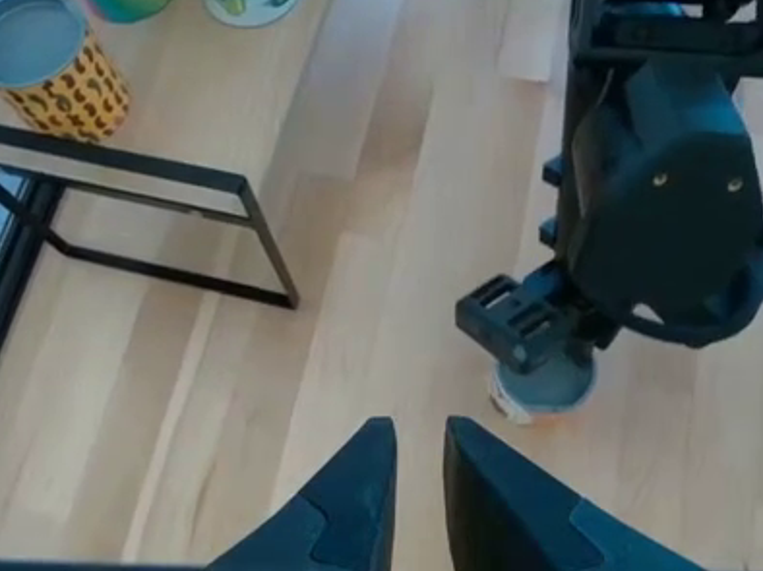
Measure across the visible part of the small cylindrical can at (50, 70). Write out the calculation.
True span ~ 5.4 cm
Edge pixels: (7, 98), (95, 42)
Apparent span = sqrt((95 - 7)**2 + (98 - 42)**2) = 104 px
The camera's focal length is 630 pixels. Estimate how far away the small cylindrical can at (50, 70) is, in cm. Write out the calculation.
Distance from the camera = focal length * true span / apparent span = 630 * 5.4 / 104 = 32.7 cm
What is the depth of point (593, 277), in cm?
24.3
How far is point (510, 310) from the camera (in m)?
0.324
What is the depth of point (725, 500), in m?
0.431
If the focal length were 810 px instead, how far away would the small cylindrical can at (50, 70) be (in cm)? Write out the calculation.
Distance from the camera = focal length * true span / apparent span = 810 * 5.4 / 104 = 42.1 cm
